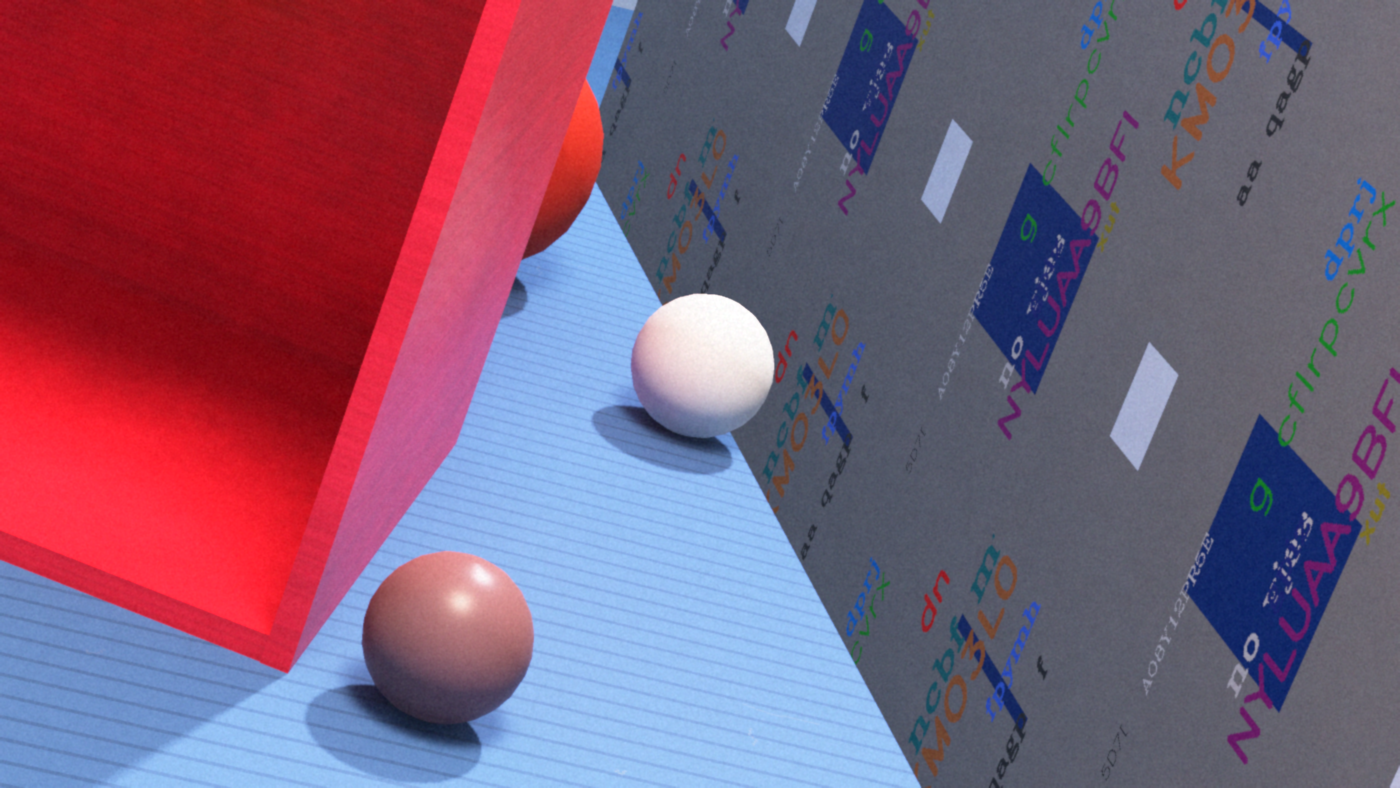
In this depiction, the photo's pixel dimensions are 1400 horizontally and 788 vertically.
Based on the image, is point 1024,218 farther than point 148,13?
Yes

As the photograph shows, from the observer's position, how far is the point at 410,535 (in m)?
0.813

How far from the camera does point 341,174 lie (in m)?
0.868

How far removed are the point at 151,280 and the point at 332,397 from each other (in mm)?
60

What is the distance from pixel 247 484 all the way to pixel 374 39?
0.429 ft

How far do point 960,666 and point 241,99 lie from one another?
0.713m

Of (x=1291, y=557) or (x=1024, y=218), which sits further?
(x=1024, y=218)

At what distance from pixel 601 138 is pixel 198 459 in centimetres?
25.5

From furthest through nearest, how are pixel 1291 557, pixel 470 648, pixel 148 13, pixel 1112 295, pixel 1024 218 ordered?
pixel 1024 218
pixel 1112 295
pixel 1291 557
pixel 148 13
pixel 470 648

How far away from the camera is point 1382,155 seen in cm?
126.5

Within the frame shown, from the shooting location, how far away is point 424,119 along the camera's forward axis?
2.824 ft

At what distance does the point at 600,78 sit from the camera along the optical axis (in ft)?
13.177

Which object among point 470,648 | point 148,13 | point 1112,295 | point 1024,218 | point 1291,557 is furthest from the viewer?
point 1024,218

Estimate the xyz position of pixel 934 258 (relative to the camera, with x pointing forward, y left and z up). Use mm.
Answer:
(1666, -114, 66)

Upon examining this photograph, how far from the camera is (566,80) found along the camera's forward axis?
81.1 centimetres

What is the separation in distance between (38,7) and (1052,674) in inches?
26.44

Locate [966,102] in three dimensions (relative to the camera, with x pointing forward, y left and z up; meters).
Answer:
(1.678, -0.131, 0.143)

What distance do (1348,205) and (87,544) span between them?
26.58 inches

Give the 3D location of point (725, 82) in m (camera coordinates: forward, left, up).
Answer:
(2.065, -0.015, 0.188)

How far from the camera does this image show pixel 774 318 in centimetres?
186.9

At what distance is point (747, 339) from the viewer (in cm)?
93.6

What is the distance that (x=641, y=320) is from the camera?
1041 millimetres
